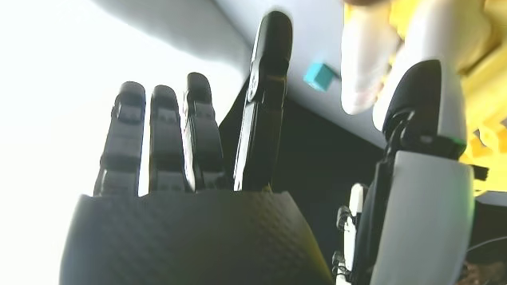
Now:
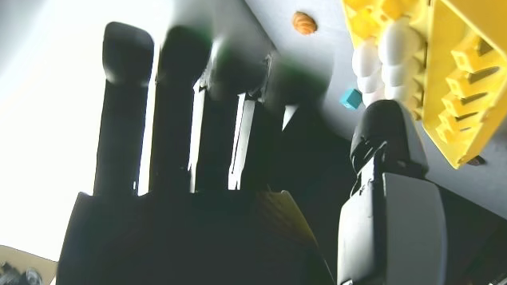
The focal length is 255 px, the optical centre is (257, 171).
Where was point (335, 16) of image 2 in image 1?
out of view
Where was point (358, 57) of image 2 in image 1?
[345, 46]
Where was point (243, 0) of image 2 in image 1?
out of view
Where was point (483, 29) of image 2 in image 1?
out of view
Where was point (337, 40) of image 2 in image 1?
out of view
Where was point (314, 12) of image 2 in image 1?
out of view
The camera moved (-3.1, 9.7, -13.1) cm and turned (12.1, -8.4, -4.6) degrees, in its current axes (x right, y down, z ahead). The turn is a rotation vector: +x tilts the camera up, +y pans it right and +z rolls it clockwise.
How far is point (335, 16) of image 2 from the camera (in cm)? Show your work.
In image 1: out of view, so can't triangulate
Depth ≈ 34.2 cm
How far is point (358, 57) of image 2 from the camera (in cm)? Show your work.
In image 1: (345, 46)
Lens distortion: small
With the camera's turn undone = (345, 46) rotated by (-12.1, 8.4, 4.6) degrees = (389, 110)
Disparity in y = 110 - 57 = 53 px
Pixels from centre = 110 - 171 = -61 px
Depth = (focal length × move down - pixels from centre × move ahead) / disparity = (255 × 9.7 - (-61) × (-13.1)) / 53 = (2473.5 - 799.1) / 53 = 1674.4 / 53 = 31.6 cm
